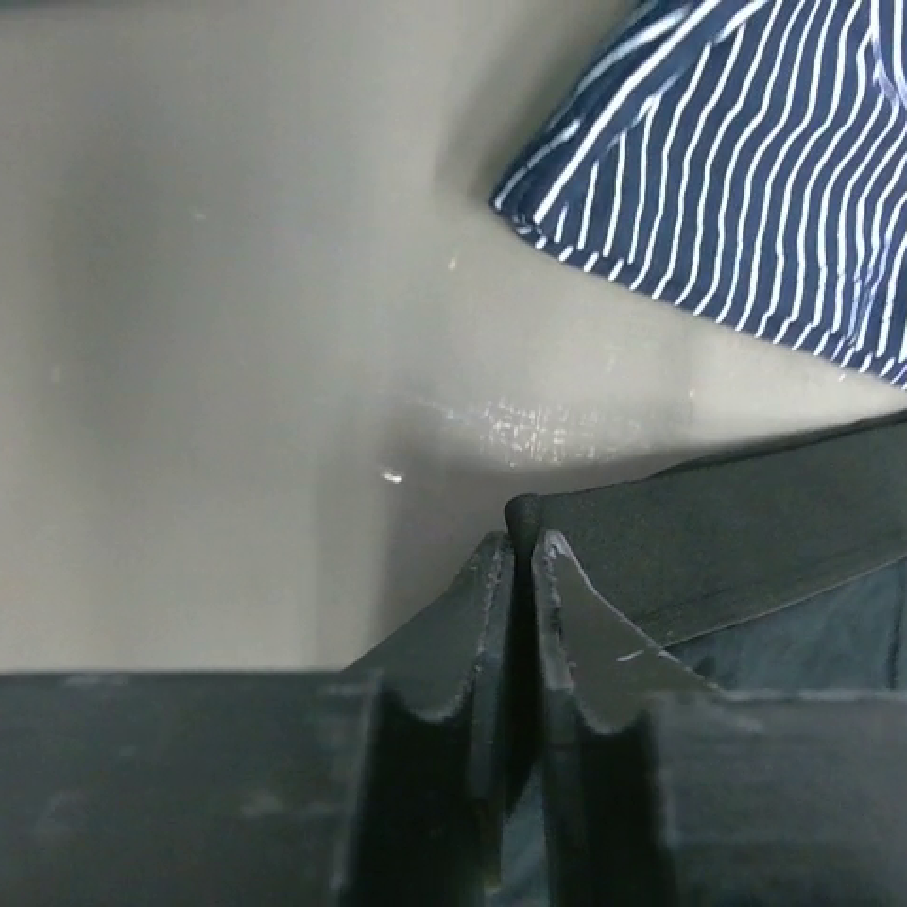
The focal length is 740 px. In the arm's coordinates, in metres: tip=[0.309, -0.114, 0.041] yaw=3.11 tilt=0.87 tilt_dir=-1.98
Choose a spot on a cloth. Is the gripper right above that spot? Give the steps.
Cloth: pixel (862, 184)
Going straight down, the gripper lands at: (477, 528)
Gap right in the image ≈ 0.108 m
Gap up in the image ≈ 0.088 m
Image right, in the arm's axes = (cos(yaw), sin(yaw)) = (cos(3.11), sin(3.11)) = (-1.000, 0.032)
Image up, in the arm's axes = (-sin(yaw), cos(yaw)) = (-0.032, -1.000)
Move = gap right * image right + gap up * image up = 0.108 * (-1.000, 0.032) + 0.088 * (-0.032, -1.000) = (-0.111, -0.085) m
Target = tip + move = (0.309, -0.114) + (-0.111, -0.085) = (0.198, -0.199) m
Length of the move = sqrt((-0.111)^2 + (-0.085)^2) = 0.140 m
Lined up (within 0.02 m)? 0.140 >= 0.02, so no
